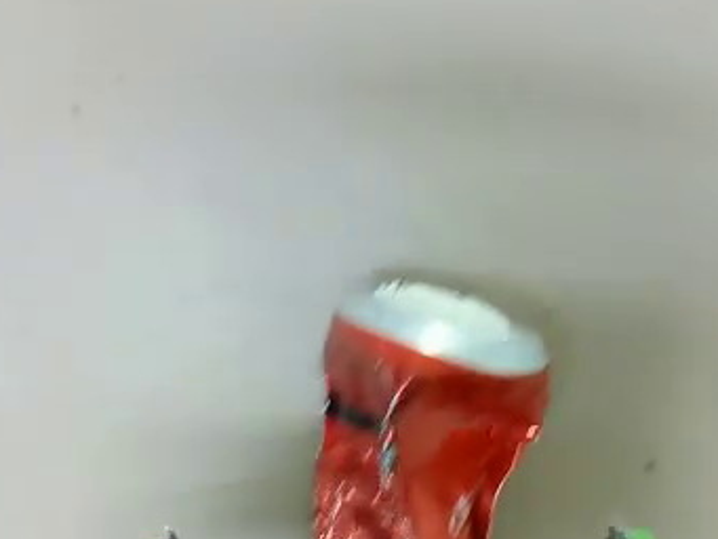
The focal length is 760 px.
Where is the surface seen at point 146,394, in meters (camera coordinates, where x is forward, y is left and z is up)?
(0.215, 0.062, -0.036)

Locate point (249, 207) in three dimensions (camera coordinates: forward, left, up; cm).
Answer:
(20.9, 3.0, 1.7)

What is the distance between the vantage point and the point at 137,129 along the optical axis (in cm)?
21.0

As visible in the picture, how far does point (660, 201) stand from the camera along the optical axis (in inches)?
7.94

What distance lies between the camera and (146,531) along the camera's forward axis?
0.716ft

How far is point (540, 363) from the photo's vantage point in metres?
0.173

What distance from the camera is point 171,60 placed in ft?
0.683

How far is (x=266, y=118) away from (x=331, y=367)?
0.245 ft

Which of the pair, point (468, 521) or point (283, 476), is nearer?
point (468, 521)

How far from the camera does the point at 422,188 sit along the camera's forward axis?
8.11 inches

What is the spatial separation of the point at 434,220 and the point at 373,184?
0.019 m

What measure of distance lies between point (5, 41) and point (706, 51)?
0.206 metres

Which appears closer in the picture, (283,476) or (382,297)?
(382,297)

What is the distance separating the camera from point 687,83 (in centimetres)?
19.9

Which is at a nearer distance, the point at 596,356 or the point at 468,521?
the point at 468,521

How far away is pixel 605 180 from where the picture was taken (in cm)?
20.2

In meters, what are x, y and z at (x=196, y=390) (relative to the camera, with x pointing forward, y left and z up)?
(0.214, 0.047, -0.034)

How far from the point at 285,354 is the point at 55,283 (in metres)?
0.072

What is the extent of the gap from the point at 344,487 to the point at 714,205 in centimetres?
12.8

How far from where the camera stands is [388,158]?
0.206m

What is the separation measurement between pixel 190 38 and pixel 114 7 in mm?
26
